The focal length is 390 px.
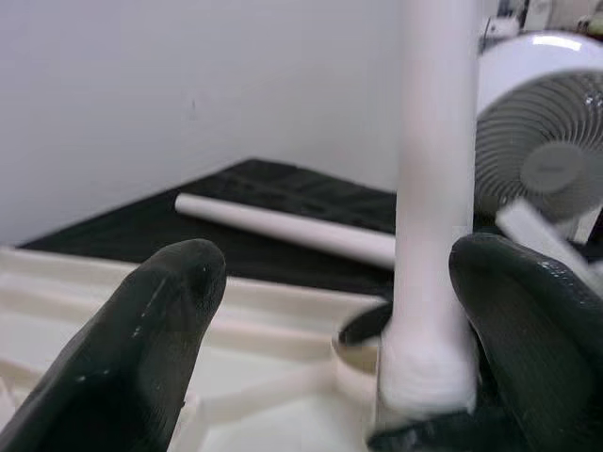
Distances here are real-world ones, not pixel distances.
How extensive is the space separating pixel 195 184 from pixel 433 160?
1.595ft

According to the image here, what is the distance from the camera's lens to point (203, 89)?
1.794 feet

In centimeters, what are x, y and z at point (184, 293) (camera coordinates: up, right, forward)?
(-1.3, -2.3, 7.4)

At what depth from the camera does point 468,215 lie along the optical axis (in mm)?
123

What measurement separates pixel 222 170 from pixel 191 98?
11.9 cm

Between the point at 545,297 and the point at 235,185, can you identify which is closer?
the point at 545,297

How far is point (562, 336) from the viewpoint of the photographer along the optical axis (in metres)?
0.063

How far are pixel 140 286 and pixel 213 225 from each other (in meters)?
0.452

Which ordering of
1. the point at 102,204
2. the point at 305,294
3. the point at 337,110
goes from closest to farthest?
the point at 305,294
the point at 102,204
the point at 337,110

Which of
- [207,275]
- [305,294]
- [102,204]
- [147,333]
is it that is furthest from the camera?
[102,204]

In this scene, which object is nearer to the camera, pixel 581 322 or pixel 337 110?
pixel 581 322

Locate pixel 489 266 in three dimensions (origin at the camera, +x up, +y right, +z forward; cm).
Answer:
(-0.9, 4.1, 8.3)

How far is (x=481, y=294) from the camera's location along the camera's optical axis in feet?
0.287

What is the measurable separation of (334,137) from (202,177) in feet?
1.174

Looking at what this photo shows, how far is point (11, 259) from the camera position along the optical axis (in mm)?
377

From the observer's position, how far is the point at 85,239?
17.60 inches

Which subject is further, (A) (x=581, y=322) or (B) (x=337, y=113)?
(B) (x=337, y=113)

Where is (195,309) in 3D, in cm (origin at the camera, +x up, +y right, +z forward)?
(-1.8, -2.3, 7.9)

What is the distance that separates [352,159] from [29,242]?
63.8cm

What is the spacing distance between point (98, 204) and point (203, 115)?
195mm

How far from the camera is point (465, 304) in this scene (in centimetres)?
9.7

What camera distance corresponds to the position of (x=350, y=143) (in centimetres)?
85.8

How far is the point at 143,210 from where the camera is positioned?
20.51 inches
